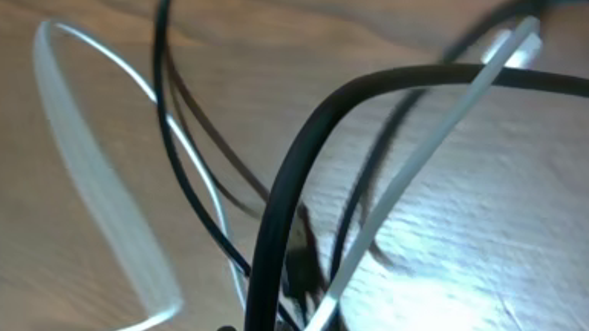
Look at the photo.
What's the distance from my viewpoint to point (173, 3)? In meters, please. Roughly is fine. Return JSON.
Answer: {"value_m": 0.21}
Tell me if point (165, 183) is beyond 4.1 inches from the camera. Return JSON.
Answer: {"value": true}
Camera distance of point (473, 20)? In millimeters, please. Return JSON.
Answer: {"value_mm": 160}
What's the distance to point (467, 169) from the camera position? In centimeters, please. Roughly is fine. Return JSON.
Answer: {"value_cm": 17}
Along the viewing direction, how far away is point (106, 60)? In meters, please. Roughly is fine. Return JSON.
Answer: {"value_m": 0.24}
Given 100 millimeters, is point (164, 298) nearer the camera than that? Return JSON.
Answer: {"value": false}
